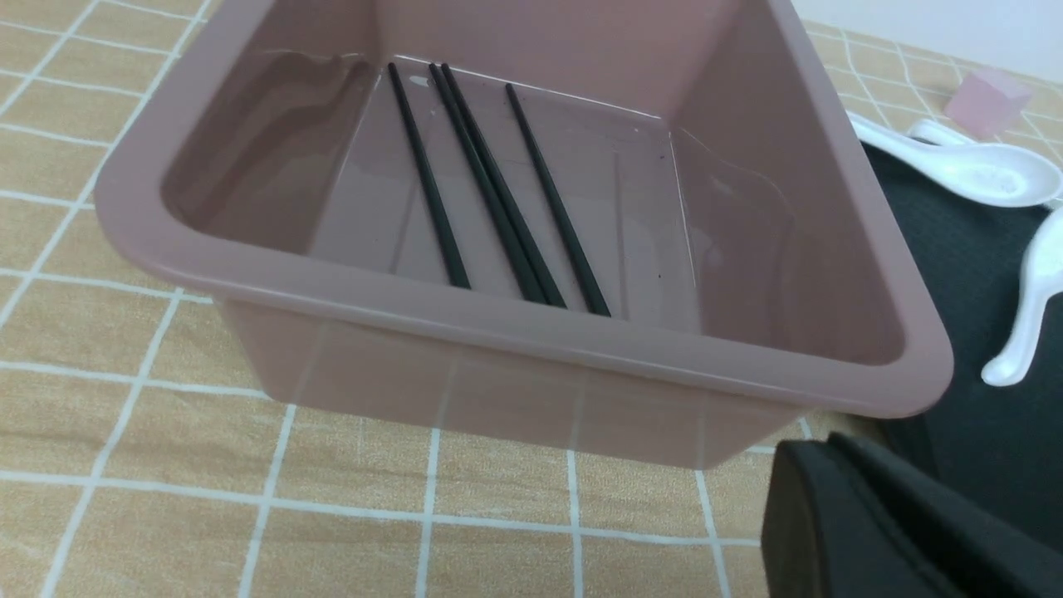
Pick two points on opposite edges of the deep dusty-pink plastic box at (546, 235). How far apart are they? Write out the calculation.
Actual size ≈ 23.5 cm
Opposite edges: (106, 235), (901, 235)
Size in pixels = 901 - 106 = 795 px
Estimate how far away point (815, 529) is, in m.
0.09
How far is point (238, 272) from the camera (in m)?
0.17
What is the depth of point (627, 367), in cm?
18.7
